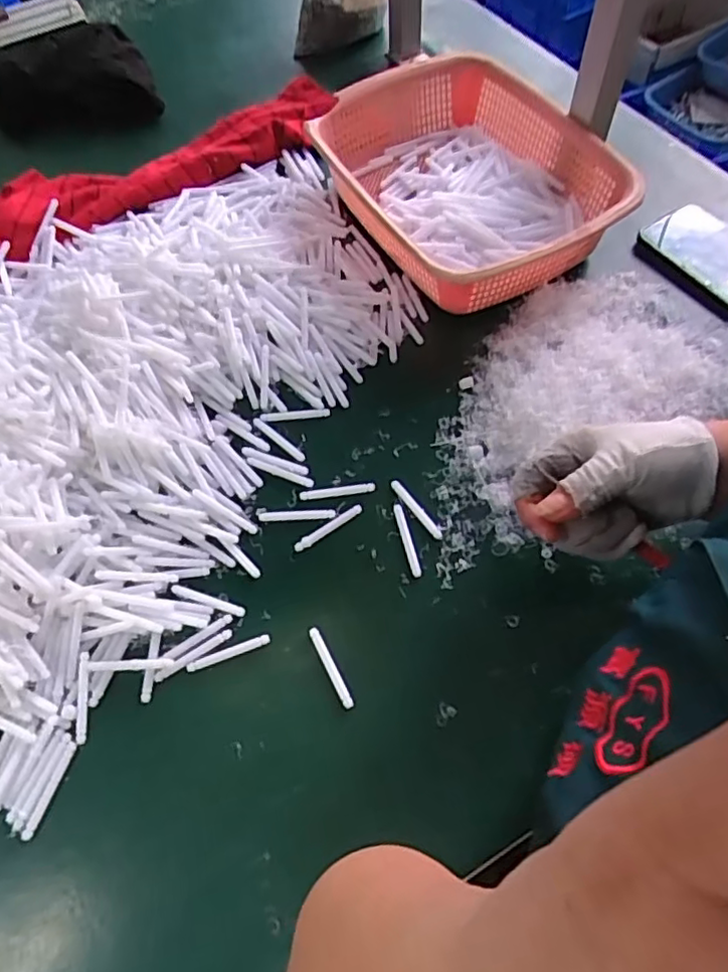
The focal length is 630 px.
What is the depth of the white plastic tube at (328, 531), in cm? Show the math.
Opposite edges: (294, 551), (361, 507)
Real size: about 6.3 cm
Size in the image = sqrt((361 - 294)^2 + (551 - 507)^2) = 80 px
Distance = focal length * real size / size in the image = 630 * 6.3 / 80 = 49.6 cm
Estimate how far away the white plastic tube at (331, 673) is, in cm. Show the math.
Opposite edges: (311, 628), (351, 709)
Real size: about 6.3 cm
Size in the image = sqrt((351 - 311)^2 + (709 - 628)^2) = 90 px
Distance = focal length * real size / size in the image = 630 * 6.3 / 90 = 44.1 cm
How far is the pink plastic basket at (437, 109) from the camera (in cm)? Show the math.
Opposite edges: (364, 79), (562, 275)
Real size: about 27.8 cm
Size in the image = sqrt((562 - 364)^2 + (275 - 79)^2) = 279 px
Distance = focal length * real size / size in the image = 630 * 27.8 / 279 = 62.8 cm
